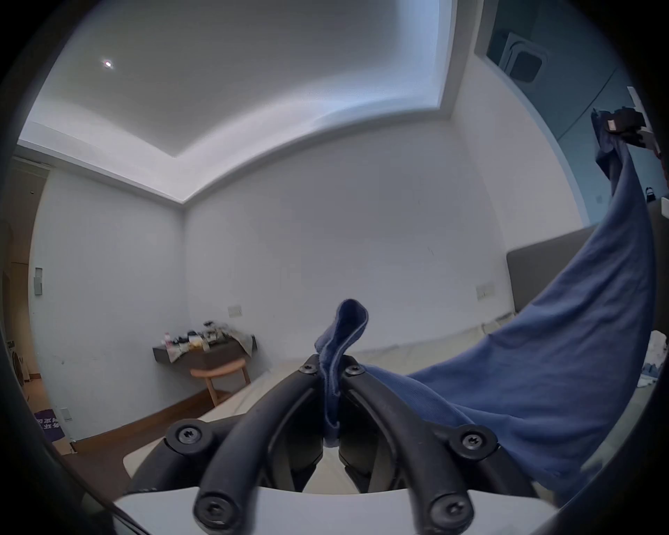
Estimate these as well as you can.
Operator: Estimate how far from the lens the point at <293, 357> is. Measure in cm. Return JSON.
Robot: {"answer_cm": 160.0}
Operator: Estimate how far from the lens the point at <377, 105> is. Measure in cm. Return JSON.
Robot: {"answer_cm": 150.0}
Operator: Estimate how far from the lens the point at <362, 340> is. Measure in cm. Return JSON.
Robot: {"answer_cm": 147.8}
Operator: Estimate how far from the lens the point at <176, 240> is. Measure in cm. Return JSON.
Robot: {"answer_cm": 194.3}
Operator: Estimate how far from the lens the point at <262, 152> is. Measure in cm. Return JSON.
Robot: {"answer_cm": 168.3}
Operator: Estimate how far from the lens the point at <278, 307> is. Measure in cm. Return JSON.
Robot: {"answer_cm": 166.0}
